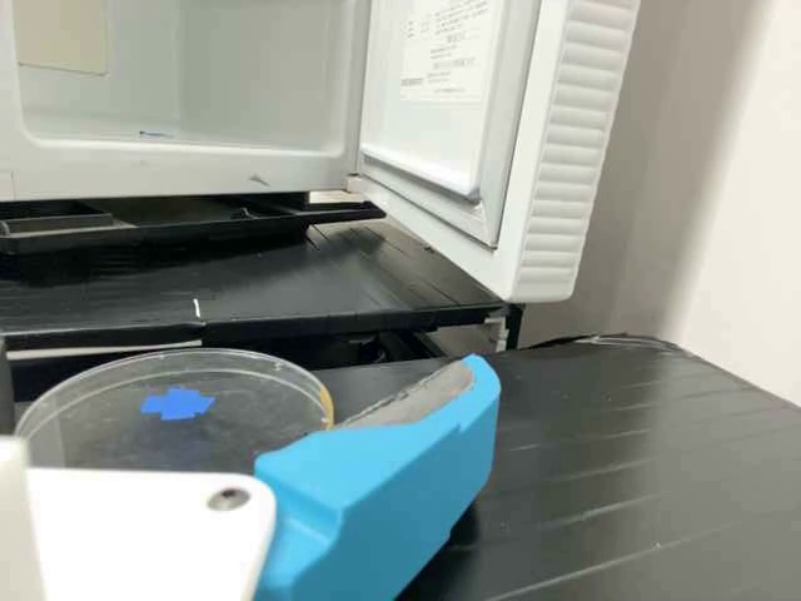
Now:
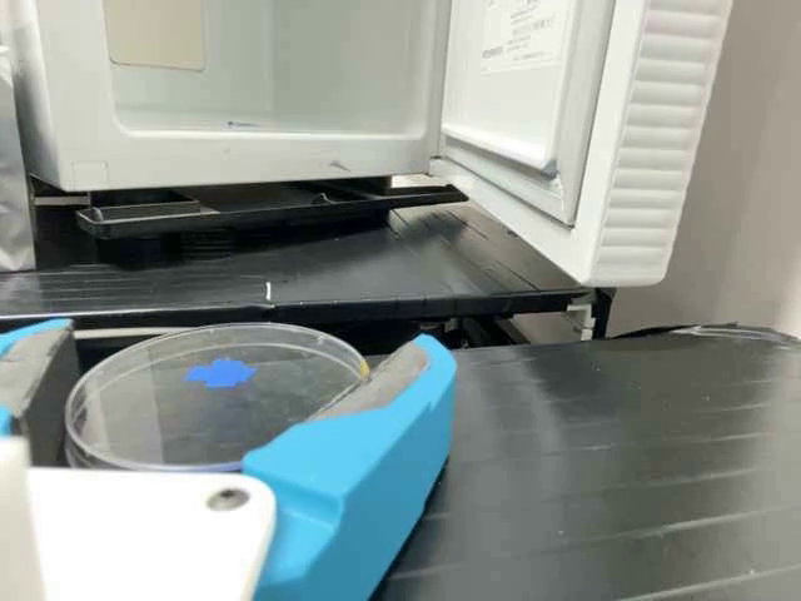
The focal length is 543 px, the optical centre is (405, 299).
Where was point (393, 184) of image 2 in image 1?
[311, 200]
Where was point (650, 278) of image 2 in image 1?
[560, 295]
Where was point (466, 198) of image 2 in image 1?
[384, 215]
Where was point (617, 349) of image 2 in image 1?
[532, 359]
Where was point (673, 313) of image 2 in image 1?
[574, 324]
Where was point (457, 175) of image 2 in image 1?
[376, 193]
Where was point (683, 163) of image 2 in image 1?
[588, 196]
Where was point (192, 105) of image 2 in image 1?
[92, 110]
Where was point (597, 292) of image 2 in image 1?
[511, 305]
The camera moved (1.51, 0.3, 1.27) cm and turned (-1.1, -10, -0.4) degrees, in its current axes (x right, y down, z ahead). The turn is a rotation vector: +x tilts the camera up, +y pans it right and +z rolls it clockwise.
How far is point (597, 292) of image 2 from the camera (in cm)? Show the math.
Same point in image 1: (511, 305)
Lens distortion: small
With the camera's turn undone = (511, 305) rotated by (1.1, 10, 0.4) degrees = (614, 296)
Parallax in x = 614 - 597 = 17 px
Pixels from centre = 614 - 405 = 209 px
Depth = (focal length * move right - pixels from centre * move ahead) / parallax = (543 * 1.51 - 209 * 1.27) / 17 = (819.93 - 265.43) / 17 = 554.5 / 17 = 32.6 cm
